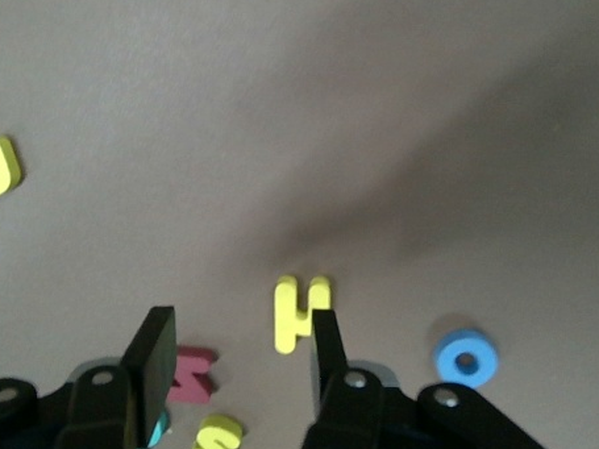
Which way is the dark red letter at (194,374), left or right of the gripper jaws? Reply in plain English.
left
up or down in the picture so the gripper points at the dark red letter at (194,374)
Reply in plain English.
Down, toward the dark red letter at (194,374).
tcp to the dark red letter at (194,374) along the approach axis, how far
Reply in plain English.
Around 2.4 inches to go.
